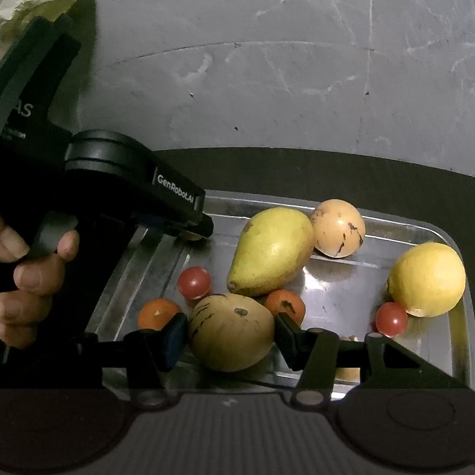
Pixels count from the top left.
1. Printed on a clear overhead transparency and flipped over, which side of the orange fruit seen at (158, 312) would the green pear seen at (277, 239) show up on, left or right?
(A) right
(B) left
B
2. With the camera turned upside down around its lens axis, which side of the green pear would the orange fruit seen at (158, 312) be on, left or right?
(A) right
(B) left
A
